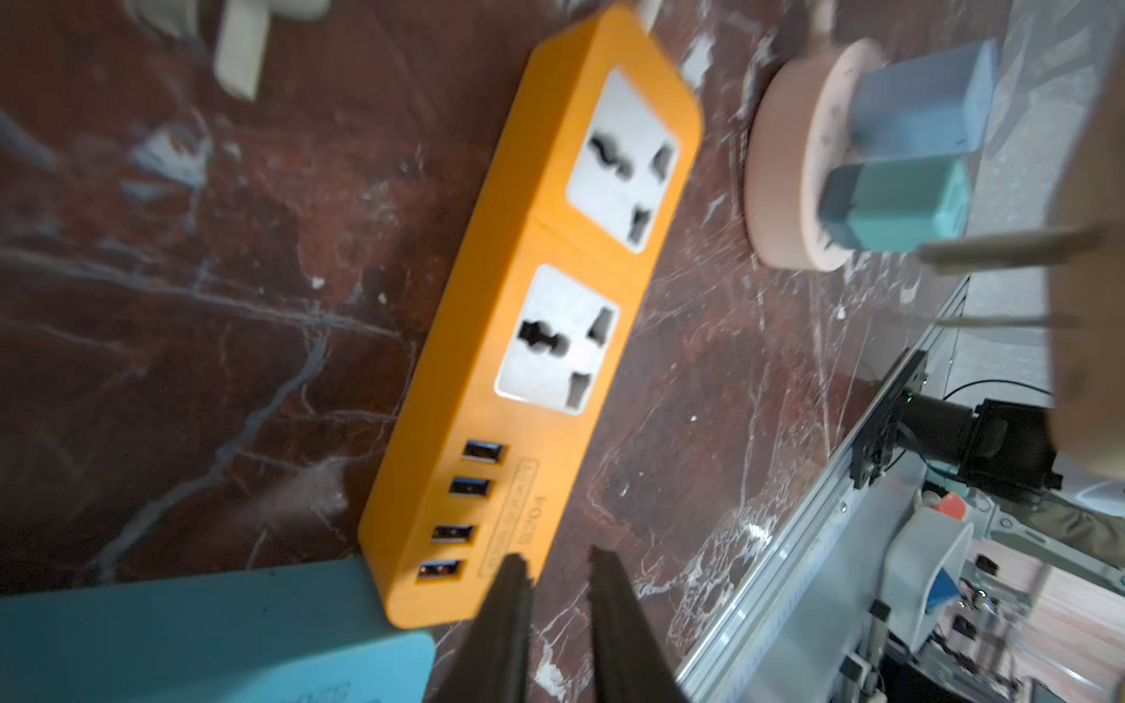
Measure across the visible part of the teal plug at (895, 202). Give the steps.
True size ≈ 3.8 cm
Edges: (891, 161), (900, 251)
Size in pixels = √((900 − 891)² + (251 − 161)²) = 90 px
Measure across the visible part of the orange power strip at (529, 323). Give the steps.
True size ≈ 5.6 cm
Edges: (444, 292), (619, 357)
Size in pixels = √((619 − 444)² + (357 − 292)²) = 187 px
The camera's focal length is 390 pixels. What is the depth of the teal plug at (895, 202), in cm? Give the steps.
Depth = focal length × true size ÷ size in pixels = 390 × 3.8 ÷ 90 = 16.5 cm
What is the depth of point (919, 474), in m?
0.738
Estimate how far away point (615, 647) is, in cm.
6.6
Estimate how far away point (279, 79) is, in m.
0.086
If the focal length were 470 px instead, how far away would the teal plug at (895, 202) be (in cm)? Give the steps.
Depth = focal length × true size ÷ size in pixels = 470 × 3.8 ÷ 90 = 19.8 cm
